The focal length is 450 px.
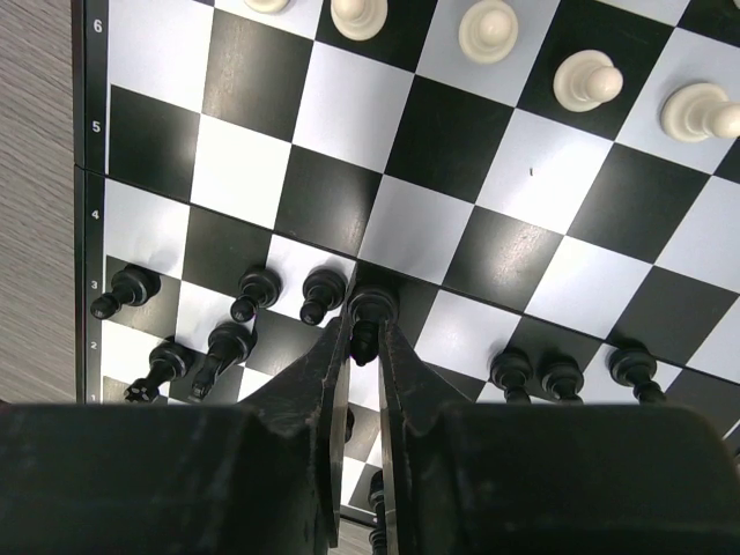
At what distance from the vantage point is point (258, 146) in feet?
0.488

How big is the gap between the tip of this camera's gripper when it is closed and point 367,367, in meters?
0.037

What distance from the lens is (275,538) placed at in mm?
53

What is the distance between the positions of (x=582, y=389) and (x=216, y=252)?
0.472 ft

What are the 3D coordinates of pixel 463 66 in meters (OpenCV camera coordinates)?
(0.026, -0.061, 0.131)

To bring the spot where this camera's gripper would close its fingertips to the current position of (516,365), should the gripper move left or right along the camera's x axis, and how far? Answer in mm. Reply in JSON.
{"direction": "right", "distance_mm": 55}

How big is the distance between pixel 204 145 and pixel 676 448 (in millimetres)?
153

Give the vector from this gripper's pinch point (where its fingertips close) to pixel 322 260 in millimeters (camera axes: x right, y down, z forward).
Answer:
(-15, -24, 14)

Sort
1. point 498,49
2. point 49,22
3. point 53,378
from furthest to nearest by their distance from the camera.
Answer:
point 53,378 → point 49,22 → point 498,49

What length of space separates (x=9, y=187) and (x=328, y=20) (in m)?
0.154

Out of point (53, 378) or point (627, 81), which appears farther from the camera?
point (53, 378)

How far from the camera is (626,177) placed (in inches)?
5.42

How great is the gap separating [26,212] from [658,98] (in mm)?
239

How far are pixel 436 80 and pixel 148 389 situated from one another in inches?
5.87

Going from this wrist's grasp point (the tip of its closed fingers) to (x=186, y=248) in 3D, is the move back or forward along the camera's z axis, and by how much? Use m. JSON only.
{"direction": "forward", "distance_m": 0.019}

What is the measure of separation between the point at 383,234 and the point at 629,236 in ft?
0.263

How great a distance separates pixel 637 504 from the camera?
0.098ft

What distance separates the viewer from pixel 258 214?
0.522 ft

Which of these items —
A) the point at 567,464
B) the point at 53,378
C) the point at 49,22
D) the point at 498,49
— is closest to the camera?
the point at 567,464

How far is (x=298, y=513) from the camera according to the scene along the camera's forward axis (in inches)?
2.43

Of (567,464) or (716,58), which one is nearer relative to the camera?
(567,464)

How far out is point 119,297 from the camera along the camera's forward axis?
0.546ft

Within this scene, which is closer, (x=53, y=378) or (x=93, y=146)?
(x=93, y=146)

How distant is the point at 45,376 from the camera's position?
9.14 inches

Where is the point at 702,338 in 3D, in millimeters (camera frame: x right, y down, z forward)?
(116, 22, 158)

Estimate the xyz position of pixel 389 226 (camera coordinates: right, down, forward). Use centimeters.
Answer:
(0.6, -1.7, 15.4)

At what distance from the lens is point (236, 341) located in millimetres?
176
